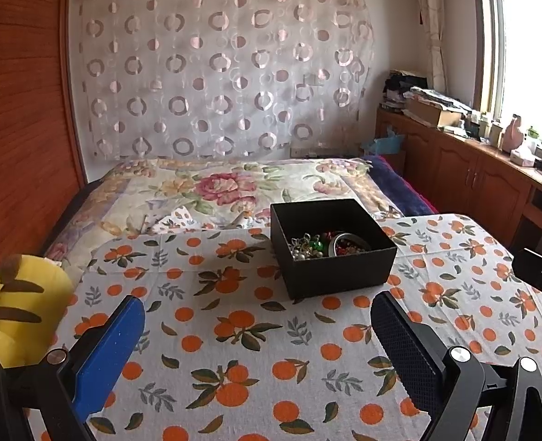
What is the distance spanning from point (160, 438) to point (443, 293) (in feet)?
1.158

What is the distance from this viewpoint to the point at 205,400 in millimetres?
202

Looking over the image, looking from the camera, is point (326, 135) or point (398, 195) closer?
point (398, 195)

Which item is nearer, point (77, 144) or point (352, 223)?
point (352, 223)

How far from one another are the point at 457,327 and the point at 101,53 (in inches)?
93.49

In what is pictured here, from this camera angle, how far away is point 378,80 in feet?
6.630

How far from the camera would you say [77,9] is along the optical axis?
1.297 meters

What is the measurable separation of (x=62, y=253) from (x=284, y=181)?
3.071 feet

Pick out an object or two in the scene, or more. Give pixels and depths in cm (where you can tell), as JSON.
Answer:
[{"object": "yellow striped plush toy", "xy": [6, 318]}, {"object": "round metal tin", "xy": [351, 244], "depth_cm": 36.6}, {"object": "orange-print tablecloth", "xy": [259, 364], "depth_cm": 23.8}, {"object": "black open box", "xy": [333, 272], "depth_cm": 29.9}, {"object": "floral cover", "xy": [236, 189], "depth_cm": 118.2}, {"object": "low wooden cabinet", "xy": [489, 166], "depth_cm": 114.2}]

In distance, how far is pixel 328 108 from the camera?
2.072 meters

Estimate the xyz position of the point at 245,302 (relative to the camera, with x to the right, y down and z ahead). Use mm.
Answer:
(-28, 91, 307)

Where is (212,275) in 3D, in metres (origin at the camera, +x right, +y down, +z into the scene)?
(-0.073, 0.068, 0.343)

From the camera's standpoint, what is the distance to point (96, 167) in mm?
1952

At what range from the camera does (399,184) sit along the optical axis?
1.253m

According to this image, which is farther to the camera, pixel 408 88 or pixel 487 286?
pixel 408 88

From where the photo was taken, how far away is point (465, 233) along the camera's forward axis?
43.1cm

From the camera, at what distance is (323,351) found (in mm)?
251

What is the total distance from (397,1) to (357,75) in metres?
0.846
